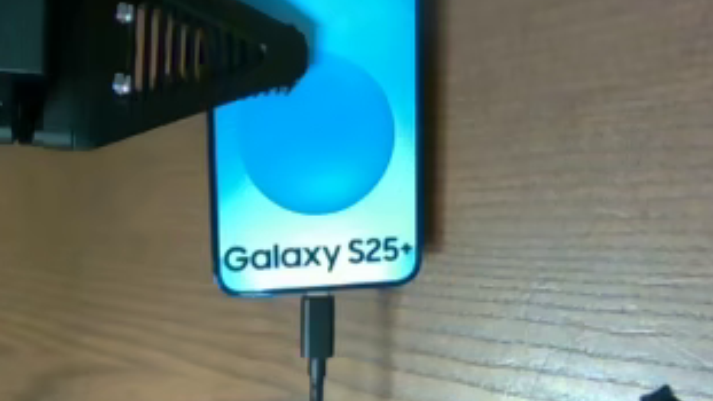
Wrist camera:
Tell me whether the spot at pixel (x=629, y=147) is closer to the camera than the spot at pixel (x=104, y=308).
yes
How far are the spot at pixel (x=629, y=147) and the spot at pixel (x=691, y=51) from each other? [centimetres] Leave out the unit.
3.3
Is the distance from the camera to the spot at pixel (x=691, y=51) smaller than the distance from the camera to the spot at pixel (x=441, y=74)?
yes
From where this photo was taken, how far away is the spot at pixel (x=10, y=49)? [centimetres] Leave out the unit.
18.2
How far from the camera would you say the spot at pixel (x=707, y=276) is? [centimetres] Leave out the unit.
24.3
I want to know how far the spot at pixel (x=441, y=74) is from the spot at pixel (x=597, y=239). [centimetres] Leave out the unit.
7.8
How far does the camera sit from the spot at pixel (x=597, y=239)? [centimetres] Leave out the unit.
25.8
